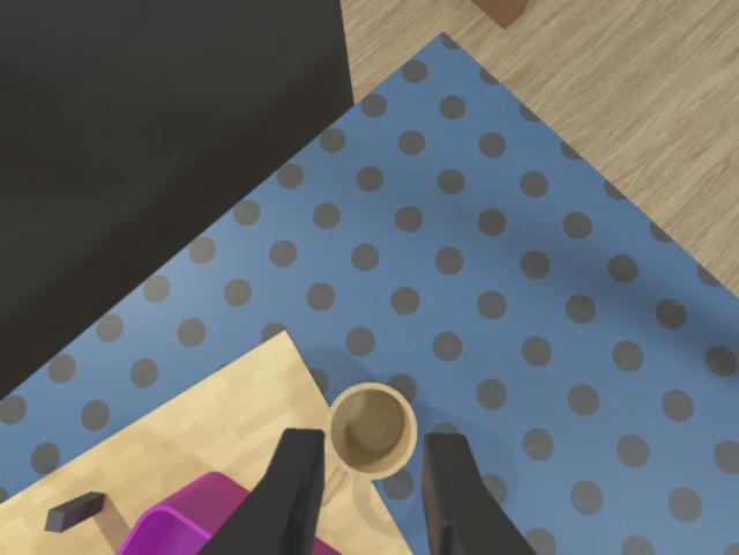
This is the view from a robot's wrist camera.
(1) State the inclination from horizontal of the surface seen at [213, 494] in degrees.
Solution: 90°
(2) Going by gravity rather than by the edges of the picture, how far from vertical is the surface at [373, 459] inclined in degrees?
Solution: 7°
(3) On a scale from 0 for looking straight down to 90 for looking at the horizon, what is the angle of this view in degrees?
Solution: 11°
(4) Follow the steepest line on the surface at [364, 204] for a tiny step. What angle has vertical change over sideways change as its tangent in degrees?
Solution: 0°
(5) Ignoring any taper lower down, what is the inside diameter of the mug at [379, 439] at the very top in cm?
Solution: 6 cm
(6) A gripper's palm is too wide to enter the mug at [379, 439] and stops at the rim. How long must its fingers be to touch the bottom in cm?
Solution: 5 cm
